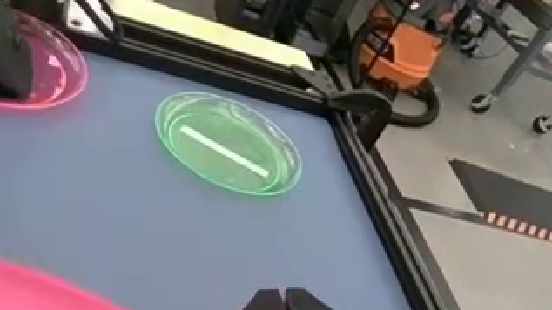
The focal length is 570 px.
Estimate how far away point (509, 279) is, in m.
2.166
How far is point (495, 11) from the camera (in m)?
3.583
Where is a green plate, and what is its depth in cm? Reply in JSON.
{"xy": [220, 138], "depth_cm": 56.9}
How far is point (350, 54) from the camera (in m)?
2.886
